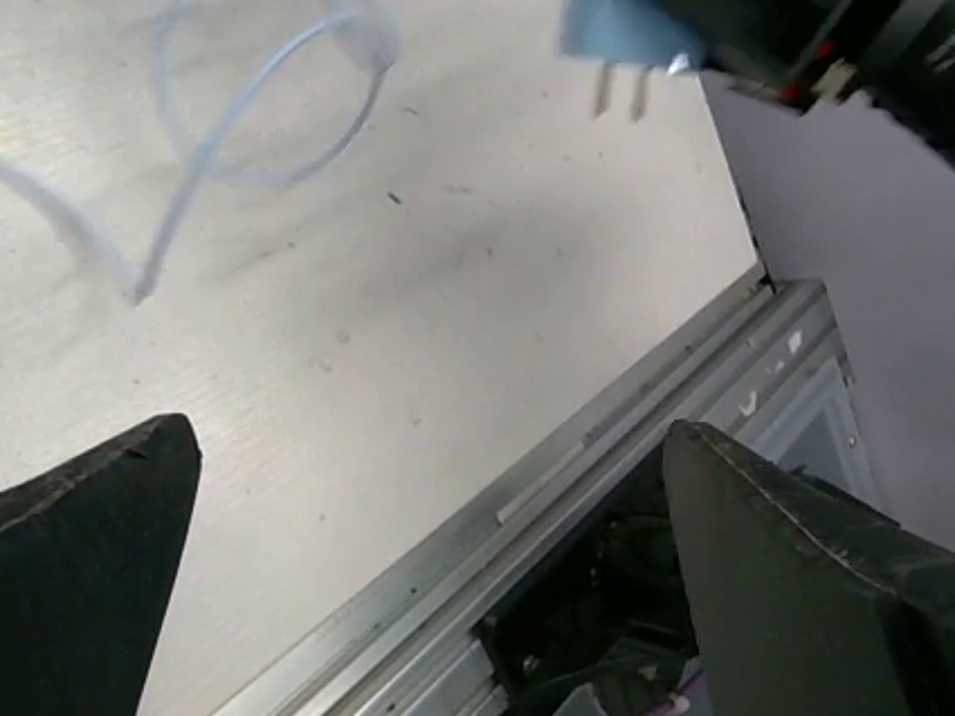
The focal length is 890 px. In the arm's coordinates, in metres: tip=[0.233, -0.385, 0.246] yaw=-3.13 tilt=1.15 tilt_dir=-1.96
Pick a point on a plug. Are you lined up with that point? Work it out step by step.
Plug: at (614, 23)
Spot straight below the gripper: (36, 439)
Gap right in the picture: about 0.092 m
Gap up in the picture: about 0.117 m
Picture right, in the arm's axes = (cos(yaw), sin(yaw)) = (cos(-3.13), sin(-3.13)) = (-1.000, -0.012)
Picture up, in the arm's axes = (-sin(yaw), cos(yaw)) = (0.012, -1.000)
Move = gap right * picture right + gap up * picture up = 0.092 * (-1.000, -0.012) + 0.117 * (0.012, -1.000) = (-0.091, -0.118) m
Target = tip + move = (0.233, -0.385) + (-0.091, -0.118) = (0.142, -0.503) m
Length of the move = sqrt((-0.091)^2 + (-0.118)^2) = 0.149 m
Lined up (within 0.02 m)? 0.149 >= 0.02, so no
